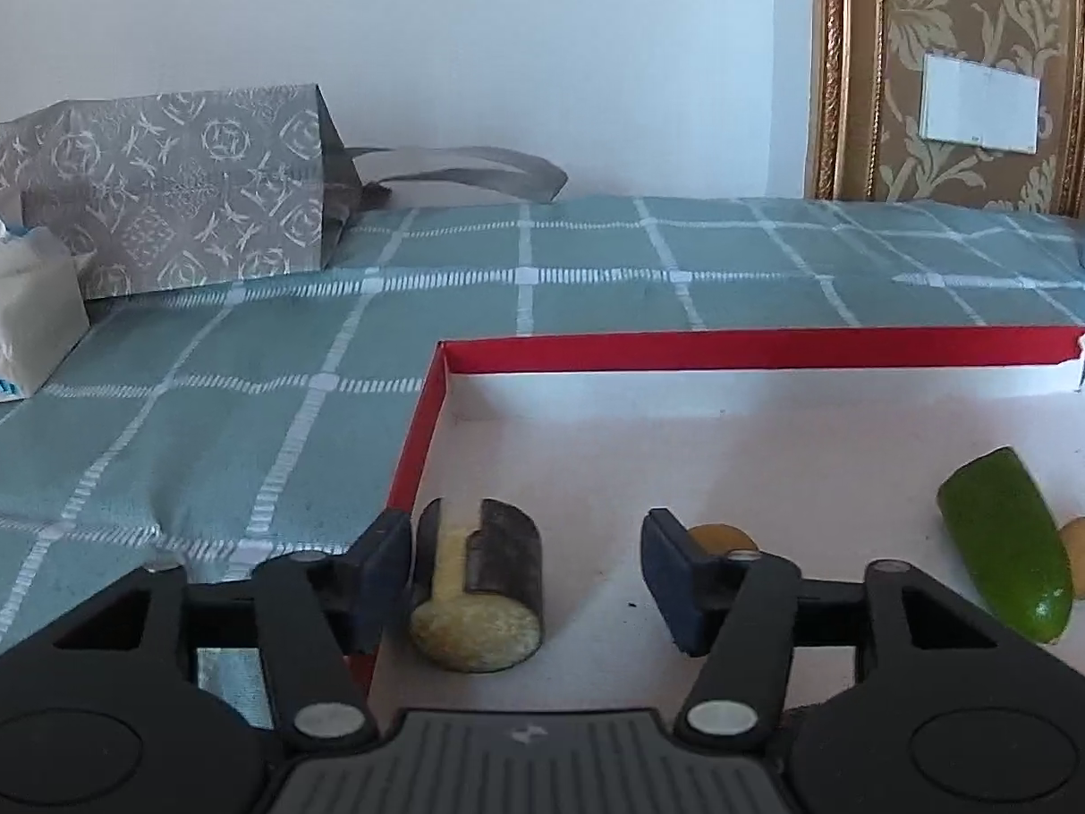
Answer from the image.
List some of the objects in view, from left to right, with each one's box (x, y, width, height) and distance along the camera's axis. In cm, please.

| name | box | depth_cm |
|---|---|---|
| eggplant piece | [408, 499, 135, 174] | 14.8 |
| green cucumber piece | [937, 446, 136, 197] | 15.7 |

